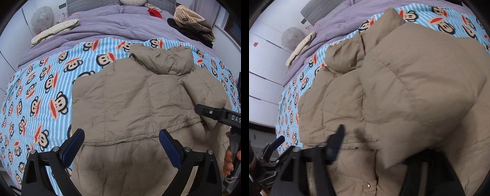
In this photo, of the khaki padded jacket at (132, 96) and the blue-and-white striped blanket at (45, 93), the one closer to the camera is the khaki padded jacket.
The direct distance between the khaki padded jacket at (132, 96) and the blue-and-white striped blanket at (45, 93) works out to 31 cm.
In this image, the depth of the surface at (90, 141) is roughly 17 cm.
From where the picture was taken, the surface at (142, 64) is about 26 cm away.
Seen from the camera, the surface at (77, 61) lies at a depth of 30 cm.
